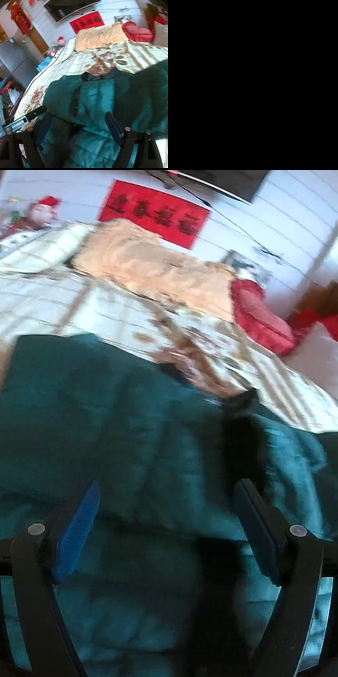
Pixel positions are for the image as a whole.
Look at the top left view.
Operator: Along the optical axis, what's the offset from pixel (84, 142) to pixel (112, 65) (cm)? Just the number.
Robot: 21.8
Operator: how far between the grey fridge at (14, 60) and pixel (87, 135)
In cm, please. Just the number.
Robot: 183.1
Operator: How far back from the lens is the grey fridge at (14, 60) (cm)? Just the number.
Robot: 112.9
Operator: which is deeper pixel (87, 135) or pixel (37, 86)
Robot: pixel (37, 86)
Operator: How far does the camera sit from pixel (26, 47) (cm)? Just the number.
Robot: 149.2
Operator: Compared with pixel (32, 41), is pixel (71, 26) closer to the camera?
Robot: Yep.
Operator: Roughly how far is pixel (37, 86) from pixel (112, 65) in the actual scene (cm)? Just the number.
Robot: 65.5
